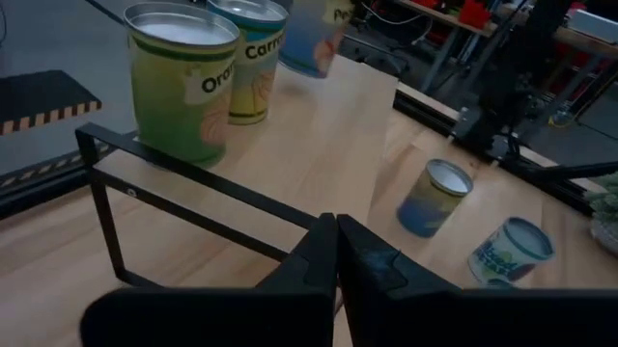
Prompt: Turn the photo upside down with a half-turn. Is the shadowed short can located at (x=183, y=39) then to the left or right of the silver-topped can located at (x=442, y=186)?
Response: Right.

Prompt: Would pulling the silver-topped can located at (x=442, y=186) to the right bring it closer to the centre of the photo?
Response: No.

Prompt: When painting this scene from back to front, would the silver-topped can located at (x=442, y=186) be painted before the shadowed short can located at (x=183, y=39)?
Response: Yes.

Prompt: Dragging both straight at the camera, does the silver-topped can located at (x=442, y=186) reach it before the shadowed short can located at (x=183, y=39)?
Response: No.

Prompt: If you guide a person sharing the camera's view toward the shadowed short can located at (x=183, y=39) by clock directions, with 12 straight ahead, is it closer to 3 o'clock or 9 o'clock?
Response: 9 o'clock.

